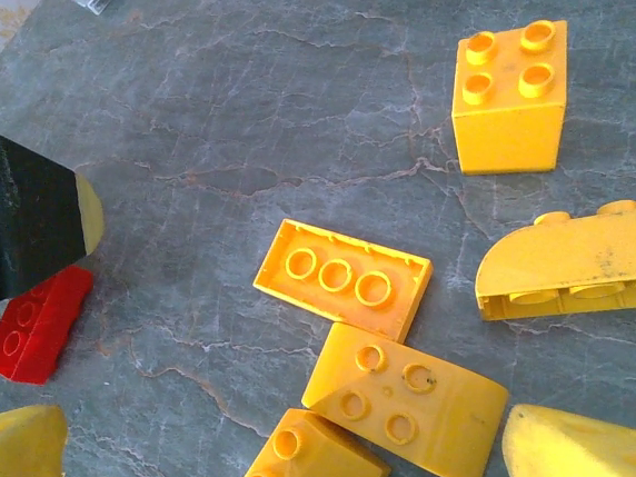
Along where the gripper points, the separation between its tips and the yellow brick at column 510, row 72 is 79 millimeters.
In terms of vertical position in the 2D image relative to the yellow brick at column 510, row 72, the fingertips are further down.
